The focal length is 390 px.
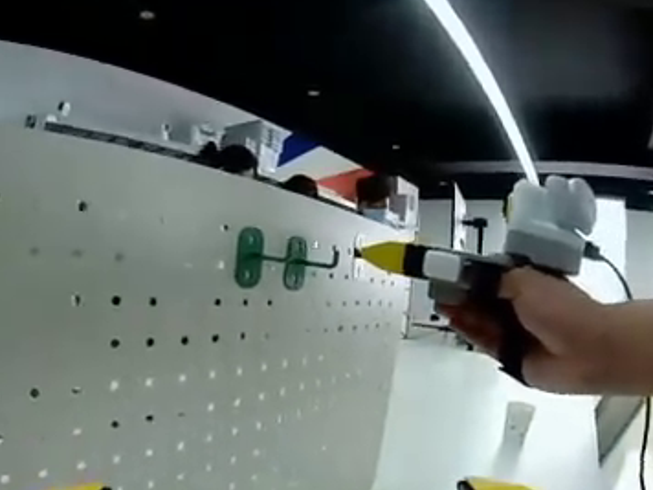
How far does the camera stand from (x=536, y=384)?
25.5 centimetres

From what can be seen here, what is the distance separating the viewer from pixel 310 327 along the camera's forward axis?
1.120ft

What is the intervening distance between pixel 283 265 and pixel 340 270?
0.263 ft

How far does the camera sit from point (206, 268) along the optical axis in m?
0.250

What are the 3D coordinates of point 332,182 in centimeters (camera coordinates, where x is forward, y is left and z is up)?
(481.3, -8.8, 77.9)

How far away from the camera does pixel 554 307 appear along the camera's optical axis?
0.766 ft

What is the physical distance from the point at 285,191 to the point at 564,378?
0.259 meters

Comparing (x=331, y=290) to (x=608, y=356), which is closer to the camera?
(x=608, y=356)

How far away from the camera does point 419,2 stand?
7.347 feet

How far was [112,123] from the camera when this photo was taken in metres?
2.435

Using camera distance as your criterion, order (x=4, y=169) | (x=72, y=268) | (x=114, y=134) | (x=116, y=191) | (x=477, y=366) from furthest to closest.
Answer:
(x=114, y=134) > (x=477, y=366) > (x=116, y=191) > (x=72, y=268) > (x=4, y=169)

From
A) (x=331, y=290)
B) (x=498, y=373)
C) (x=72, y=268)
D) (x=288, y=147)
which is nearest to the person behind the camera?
(x=72, y=268)

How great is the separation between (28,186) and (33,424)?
0.428ft

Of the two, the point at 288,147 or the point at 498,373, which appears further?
the point at 288,147

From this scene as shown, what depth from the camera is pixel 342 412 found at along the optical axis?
391mm

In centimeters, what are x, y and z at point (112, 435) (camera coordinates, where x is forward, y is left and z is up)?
(18.9, 13.0, -11.3)

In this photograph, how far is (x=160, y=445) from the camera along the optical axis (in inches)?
8.54

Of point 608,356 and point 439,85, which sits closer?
point 608,356

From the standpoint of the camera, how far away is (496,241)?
5.297 m

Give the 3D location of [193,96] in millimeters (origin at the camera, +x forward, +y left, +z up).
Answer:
(2996, 1076, 1296)

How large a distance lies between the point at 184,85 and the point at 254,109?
0.761 metres

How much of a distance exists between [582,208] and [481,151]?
481.1cm

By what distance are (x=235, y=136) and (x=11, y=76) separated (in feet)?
5.955
